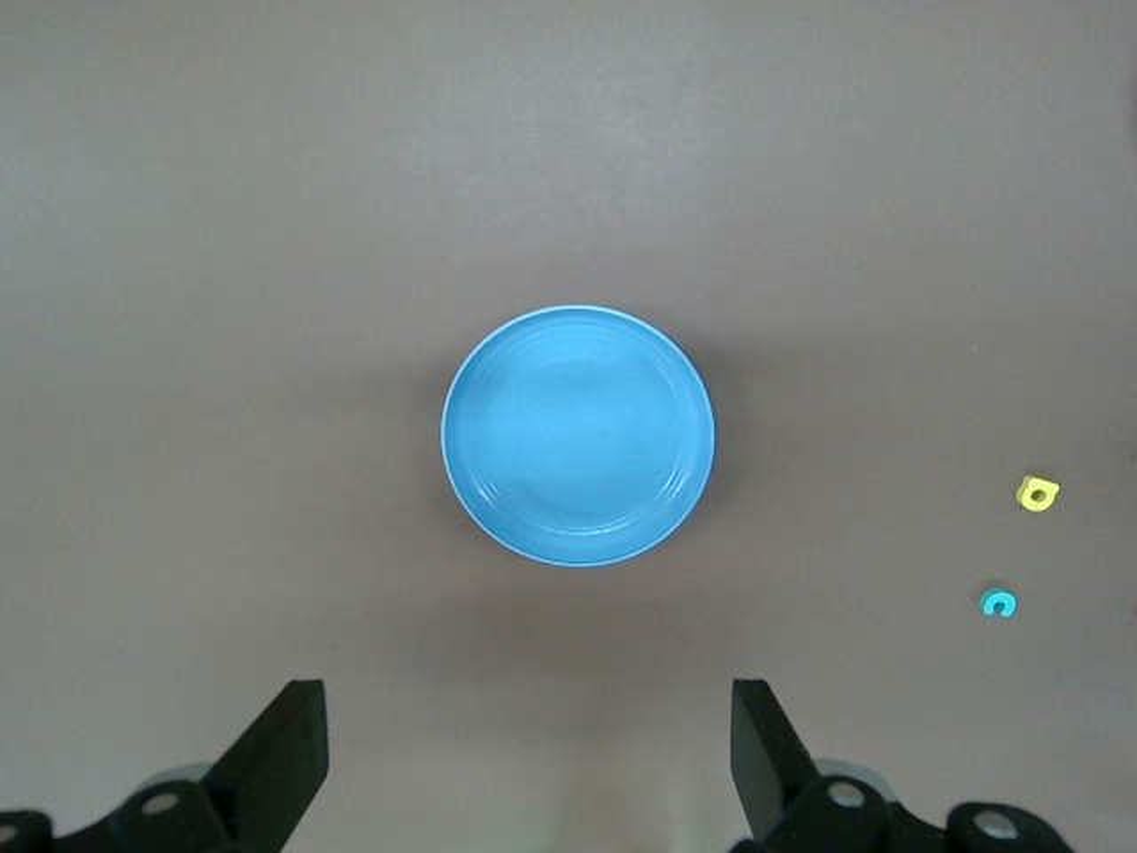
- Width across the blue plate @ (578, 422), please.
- 0.197m.
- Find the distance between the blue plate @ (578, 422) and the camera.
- 0.516m.
